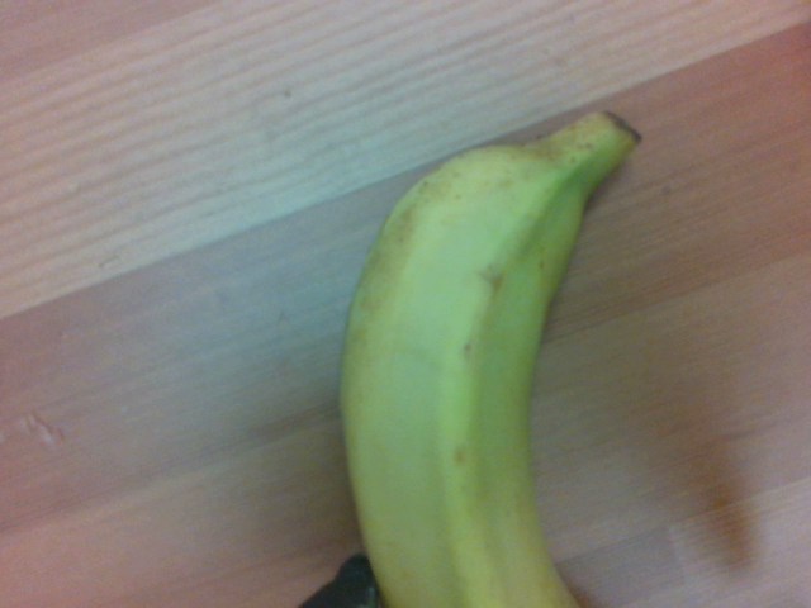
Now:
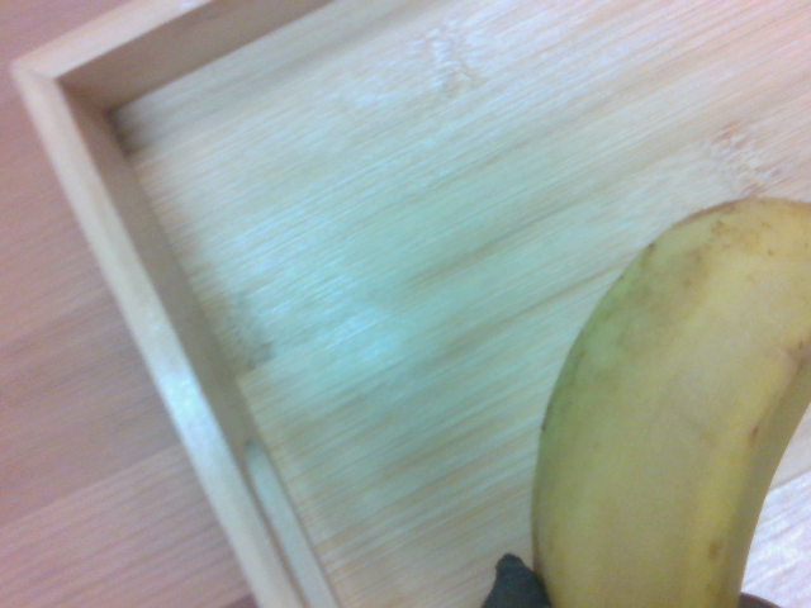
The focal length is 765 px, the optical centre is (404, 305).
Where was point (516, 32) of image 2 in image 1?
out of view
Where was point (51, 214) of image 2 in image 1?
out of view
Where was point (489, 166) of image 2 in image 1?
out of view
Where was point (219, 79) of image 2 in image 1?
out of view
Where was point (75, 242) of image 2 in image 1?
out of view
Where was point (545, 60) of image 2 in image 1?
out of view
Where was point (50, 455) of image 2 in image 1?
out of view
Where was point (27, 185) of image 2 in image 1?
out of view
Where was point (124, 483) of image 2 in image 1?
out of view
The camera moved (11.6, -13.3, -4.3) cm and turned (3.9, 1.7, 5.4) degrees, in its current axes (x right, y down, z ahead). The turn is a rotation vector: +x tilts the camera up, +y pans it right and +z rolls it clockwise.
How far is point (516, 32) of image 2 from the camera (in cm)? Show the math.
In image 1: out of view, so can't triangulate
Depth ≈ 19.2 cm
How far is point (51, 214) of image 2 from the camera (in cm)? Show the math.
In image 1: out of view, so can't triangulate
Depth ≈ 19.4 cm
